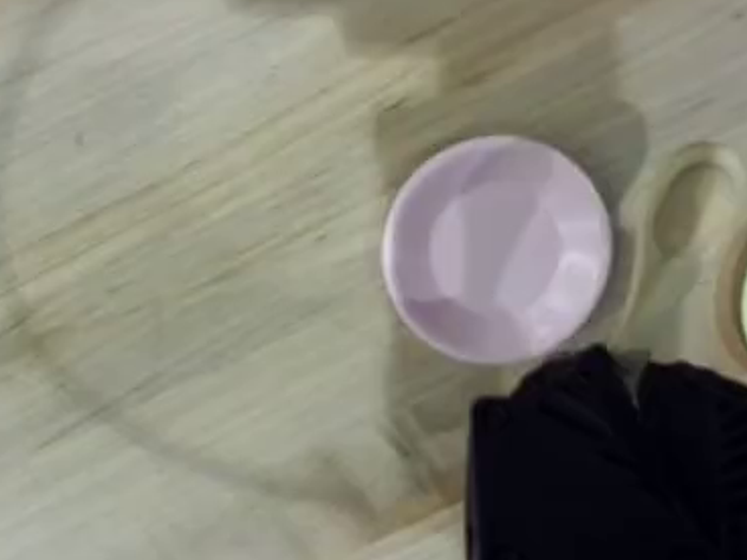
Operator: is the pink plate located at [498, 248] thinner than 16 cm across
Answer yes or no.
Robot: Yes.
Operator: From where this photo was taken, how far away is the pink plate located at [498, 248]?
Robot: 25.9 cm.
